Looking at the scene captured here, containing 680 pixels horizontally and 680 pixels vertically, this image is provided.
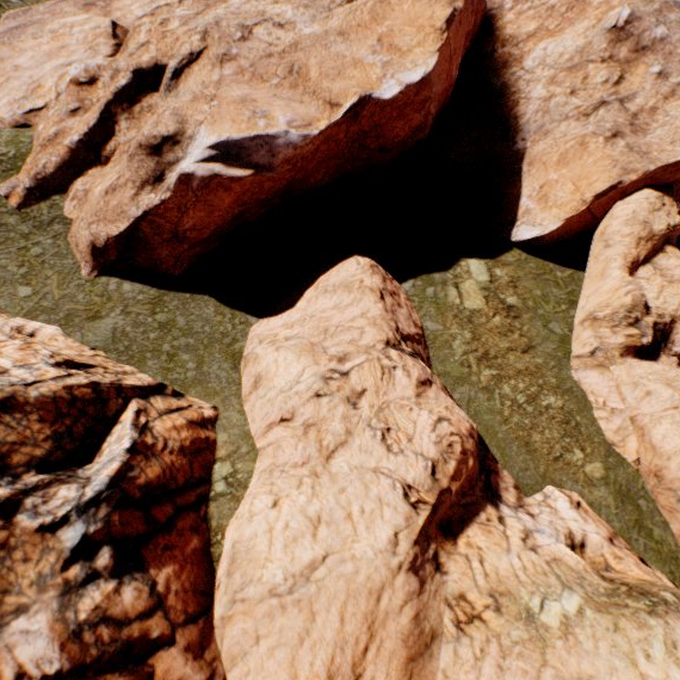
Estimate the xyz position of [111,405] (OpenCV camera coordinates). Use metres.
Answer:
(-8.51, 2.44, 14.14)

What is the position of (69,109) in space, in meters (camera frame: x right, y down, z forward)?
(-17.24, -14.68, 24.73)

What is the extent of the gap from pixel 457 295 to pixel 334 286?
8.28m

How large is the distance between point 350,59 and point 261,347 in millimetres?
20430

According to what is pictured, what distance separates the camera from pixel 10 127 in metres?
25.5

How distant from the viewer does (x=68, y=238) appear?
869 inches

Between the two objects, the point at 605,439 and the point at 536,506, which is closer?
the point at 536,506

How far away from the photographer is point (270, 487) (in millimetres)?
14323

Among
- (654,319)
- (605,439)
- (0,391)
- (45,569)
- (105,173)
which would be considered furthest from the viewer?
(105,173)

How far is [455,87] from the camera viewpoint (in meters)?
37.0

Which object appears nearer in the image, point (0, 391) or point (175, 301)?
point (0, 391)

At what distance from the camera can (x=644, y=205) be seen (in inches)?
951

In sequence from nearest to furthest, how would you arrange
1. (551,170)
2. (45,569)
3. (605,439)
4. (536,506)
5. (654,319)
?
(45,569)
(536,506)
(605,439)
(654,319)
(551,170)

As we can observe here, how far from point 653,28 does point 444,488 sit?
38361mm

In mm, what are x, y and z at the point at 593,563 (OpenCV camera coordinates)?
(9995, 8847, 14838)

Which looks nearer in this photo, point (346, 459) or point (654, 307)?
point (346, 459)

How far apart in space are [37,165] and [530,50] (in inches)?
1583

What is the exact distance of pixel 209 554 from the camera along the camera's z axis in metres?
13.1

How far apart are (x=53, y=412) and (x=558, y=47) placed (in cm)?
4489

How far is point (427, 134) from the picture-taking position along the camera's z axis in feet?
104

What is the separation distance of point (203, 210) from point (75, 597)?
16.7 meters

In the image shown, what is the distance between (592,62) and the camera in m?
31.3

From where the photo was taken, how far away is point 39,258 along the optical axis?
21.1m
